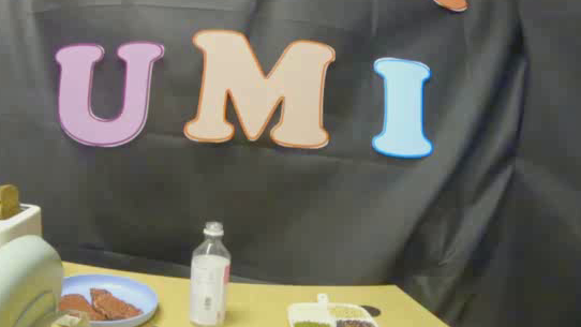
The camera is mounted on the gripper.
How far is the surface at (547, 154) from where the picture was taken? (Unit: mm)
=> around 806mm
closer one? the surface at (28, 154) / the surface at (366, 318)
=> the surface at (366, 318)
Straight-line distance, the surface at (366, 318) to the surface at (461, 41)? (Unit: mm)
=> around 923mm
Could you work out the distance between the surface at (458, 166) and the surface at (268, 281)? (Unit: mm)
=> around 629mm
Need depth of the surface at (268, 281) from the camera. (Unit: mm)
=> around 859mm
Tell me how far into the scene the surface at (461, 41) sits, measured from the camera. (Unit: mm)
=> around 928mm
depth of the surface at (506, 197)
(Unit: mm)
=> around 922mm
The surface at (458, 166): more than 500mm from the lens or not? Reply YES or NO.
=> YES
